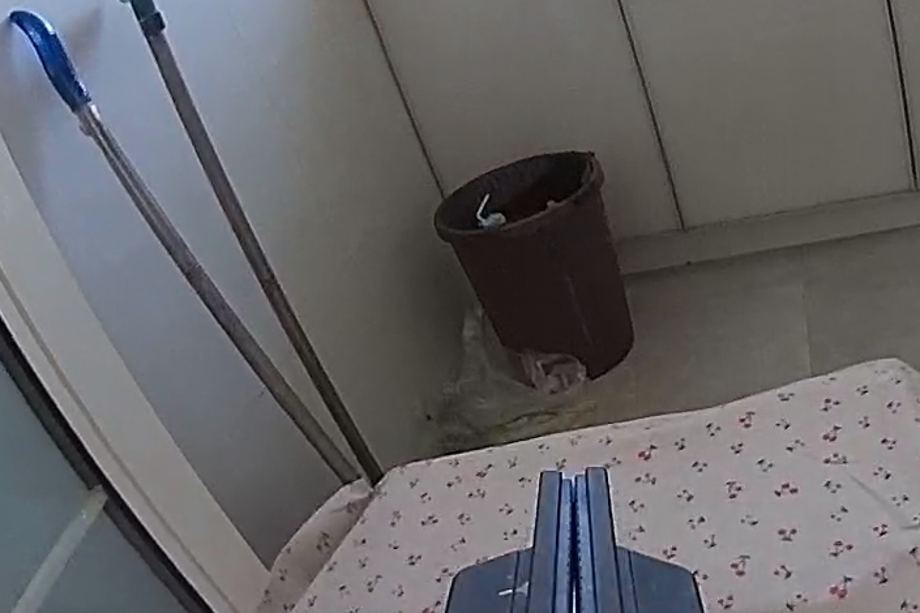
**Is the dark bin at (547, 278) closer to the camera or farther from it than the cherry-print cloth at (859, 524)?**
farther

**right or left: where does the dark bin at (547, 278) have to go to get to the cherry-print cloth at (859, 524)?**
right

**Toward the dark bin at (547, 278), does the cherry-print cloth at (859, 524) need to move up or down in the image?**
up

